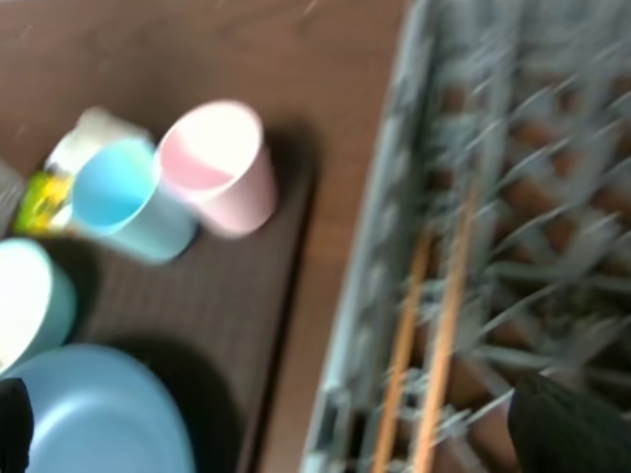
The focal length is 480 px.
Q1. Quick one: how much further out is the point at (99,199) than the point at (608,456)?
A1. approximately 0.287 meters

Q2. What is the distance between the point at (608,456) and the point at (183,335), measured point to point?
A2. approximately 0.330 meters

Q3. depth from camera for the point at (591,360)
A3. approximately 0.286 meters

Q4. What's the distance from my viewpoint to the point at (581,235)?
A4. approximately 0.317 meters

